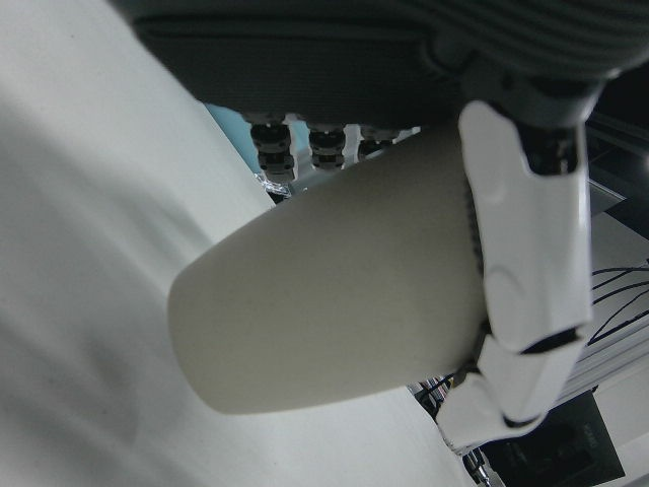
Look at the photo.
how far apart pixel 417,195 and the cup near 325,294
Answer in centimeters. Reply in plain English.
I'd say 3.2 centimeters.

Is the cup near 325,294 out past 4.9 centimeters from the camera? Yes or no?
Yes.

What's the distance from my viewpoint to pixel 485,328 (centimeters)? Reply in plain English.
It's 10.0 centimeters away.

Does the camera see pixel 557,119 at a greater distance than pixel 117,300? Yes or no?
No.

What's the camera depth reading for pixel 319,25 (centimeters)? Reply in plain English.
That's 7.3 centimeters.

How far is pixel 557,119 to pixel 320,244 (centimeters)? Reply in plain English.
Roughly 6.0 centimeters in a straight line.

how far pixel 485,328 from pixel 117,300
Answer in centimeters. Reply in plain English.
Close to 13.6 centimeters.

